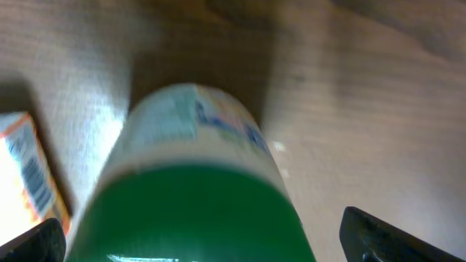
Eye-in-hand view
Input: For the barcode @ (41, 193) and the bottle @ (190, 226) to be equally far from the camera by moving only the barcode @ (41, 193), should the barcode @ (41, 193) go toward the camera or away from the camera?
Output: toward the camera
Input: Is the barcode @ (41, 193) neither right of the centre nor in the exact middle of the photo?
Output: yes
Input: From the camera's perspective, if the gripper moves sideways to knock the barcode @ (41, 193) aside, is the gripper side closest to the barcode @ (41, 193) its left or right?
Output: left
